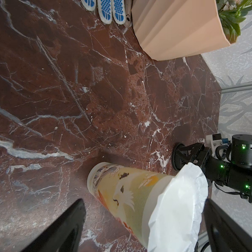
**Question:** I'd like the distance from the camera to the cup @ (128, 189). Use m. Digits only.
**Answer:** 0.175

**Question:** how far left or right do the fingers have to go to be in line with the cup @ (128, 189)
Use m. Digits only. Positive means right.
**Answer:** -0.019

